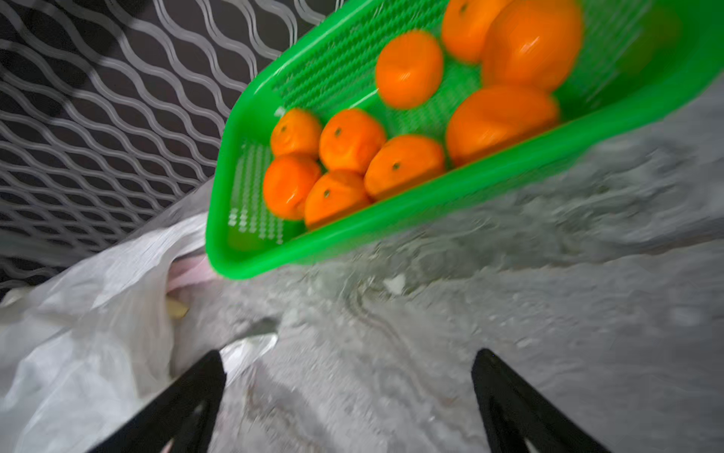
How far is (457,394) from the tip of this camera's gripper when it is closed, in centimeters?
14.1

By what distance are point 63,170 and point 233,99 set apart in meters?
0.385

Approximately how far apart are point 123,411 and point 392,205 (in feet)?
1.090

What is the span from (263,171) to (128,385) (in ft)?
0.846

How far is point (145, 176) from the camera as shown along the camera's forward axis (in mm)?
544

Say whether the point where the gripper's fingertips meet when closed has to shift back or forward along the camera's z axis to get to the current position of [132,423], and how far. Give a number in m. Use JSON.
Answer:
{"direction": "back", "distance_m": 0.036}

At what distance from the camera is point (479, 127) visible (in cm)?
18.6

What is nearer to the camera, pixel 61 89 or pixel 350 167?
pixel 350 167

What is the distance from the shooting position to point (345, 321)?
25.5cm

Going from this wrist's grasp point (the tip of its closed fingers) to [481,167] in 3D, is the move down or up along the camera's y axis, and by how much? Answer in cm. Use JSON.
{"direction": "up", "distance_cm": 7.9}

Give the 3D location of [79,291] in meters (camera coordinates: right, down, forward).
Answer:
(-0.447, 0.107, 0.417)

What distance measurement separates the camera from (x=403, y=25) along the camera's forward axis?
0.965ft

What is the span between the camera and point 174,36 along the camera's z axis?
366 mm

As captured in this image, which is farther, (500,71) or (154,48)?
(154,48)

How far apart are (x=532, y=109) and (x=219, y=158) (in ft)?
1.035

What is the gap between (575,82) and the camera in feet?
0.660

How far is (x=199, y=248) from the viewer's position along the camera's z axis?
42.5 centimetres

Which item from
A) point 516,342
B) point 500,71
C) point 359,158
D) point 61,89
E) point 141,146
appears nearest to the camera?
point 516,342

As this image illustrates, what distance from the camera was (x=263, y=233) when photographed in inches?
11.83

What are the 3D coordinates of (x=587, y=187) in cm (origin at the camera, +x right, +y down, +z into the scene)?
(18.4, -2.4, 19.6)

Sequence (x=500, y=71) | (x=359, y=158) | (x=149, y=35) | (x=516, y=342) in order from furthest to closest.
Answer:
(x=149, y=35) → (x=359, y=158) → (x=500, y=71) → (x=516, y=342)

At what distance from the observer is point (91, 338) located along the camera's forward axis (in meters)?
0.268

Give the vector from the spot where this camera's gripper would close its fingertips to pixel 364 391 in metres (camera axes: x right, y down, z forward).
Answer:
(0.011, 0.087, 0.126)

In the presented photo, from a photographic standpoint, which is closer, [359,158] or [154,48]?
[359,158]

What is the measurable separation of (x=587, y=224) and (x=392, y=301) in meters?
0.161

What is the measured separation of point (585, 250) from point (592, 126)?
0.337 feet

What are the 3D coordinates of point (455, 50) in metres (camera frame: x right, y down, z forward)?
(0.109, -0.167, 0.264)
